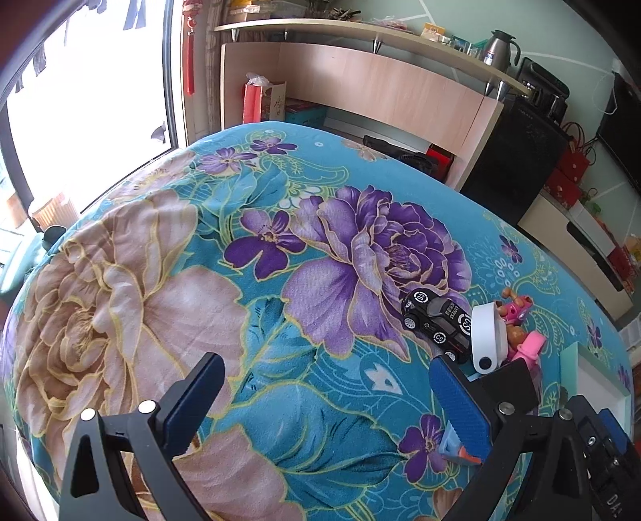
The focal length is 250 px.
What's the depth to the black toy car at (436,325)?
~16.8 cm
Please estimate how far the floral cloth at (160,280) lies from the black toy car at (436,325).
~21.6 cm
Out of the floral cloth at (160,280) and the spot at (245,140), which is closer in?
the floral cloth at (160,280)
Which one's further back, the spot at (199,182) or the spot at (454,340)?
the spot at (199,182)
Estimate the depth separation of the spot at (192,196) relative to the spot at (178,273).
~4.4 cm
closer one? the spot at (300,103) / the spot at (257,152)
the spot at (257,152)
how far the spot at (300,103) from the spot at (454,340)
~155.7 cm
